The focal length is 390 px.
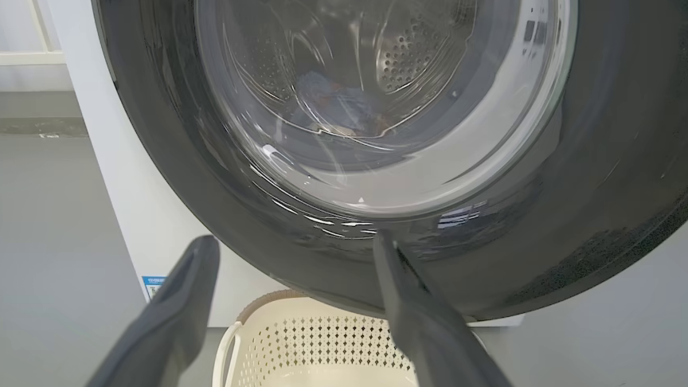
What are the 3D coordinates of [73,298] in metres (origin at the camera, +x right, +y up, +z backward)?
(-0.479, -0.187, -0.644)

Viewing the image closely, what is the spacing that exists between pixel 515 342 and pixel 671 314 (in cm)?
30.3

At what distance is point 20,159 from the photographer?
96.0 cm

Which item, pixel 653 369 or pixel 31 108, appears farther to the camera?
pixel 31 108

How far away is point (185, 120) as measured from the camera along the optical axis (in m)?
0.375

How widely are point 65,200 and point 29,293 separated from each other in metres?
0.283

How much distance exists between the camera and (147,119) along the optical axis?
365mm

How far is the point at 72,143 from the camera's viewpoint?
104.6cm

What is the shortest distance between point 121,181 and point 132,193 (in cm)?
2.0

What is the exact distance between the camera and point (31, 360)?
0.546 metres

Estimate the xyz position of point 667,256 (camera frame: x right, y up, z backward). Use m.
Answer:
(0.656, -0.127, -0.838)

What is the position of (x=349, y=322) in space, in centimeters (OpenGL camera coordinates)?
(0.5, -17.9, -54.8)

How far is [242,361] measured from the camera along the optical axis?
477mm

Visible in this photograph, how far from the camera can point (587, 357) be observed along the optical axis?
24.61 inches

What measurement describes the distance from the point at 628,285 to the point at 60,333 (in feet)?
3.272

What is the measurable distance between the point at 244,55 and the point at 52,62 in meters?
1.019

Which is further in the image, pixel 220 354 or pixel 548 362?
pixel 548 362

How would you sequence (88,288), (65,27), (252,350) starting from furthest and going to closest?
(88,288), (252,350), (65,27)

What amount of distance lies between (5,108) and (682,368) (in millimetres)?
1659

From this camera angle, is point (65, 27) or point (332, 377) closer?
point (65, 27)

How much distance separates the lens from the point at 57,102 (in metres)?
1.087

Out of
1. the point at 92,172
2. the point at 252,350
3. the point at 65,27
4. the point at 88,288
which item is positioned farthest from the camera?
the point at 92,172

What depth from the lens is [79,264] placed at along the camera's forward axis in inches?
27.93
